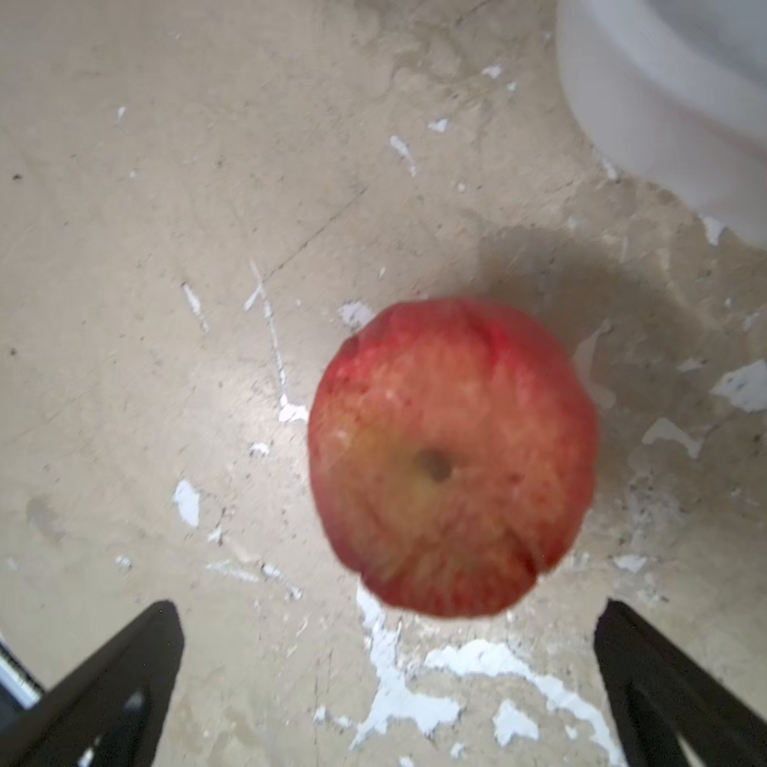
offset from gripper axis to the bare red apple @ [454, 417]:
right 1.2 centimetres and up 4.7 centimetres
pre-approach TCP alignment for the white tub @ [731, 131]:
right 4.9 centimetres and up 9.0 centimetres
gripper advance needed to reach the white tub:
0.9 centimetres
